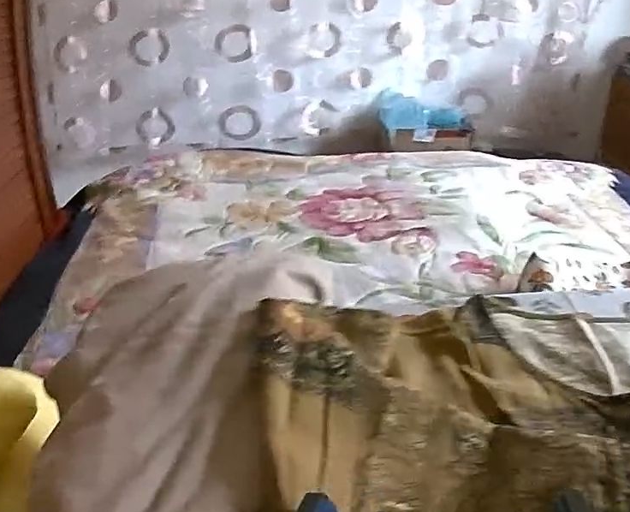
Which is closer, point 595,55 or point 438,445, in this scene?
point 438,445

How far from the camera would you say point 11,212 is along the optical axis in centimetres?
90.4

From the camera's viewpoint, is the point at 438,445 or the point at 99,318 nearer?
the point at 438,445

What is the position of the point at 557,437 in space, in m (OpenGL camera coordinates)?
(0.124, -0.091, -0.241)

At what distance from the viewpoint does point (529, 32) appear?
1.844 meters

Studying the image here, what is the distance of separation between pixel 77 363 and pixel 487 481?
0.748ft

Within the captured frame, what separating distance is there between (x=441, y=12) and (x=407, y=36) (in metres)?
0.159

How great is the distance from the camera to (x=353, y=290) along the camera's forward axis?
2.771 ft

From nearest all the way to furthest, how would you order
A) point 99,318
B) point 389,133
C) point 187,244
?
point 99,318
point 187,244
point 389,133

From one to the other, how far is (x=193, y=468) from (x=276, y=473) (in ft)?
0.123

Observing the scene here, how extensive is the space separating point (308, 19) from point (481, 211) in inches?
43.20

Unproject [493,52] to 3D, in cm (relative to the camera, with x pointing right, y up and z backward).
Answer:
(63.4, 82.3, -188.9)

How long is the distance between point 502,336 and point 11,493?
1.215 feet

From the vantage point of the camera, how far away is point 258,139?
198.6 centimetres

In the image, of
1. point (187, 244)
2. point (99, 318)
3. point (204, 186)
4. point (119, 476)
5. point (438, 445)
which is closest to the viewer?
point (119, 476)

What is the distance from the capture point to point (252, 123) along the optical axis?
195.5 centimetres

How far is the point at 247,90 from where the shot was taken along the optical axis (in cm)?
189.1

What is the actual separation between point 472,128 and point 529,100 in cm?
35.4

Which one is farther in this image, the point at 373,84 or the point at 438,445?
the point at 373,84

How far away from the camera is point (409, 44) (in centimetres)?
188.3

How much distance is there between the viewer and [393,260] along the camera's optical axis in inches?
36.57

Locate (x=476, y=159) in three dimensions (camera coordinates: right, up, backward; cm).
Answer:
(41.1, 26.6, -135.1)

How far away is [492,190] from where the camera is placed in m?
1.213
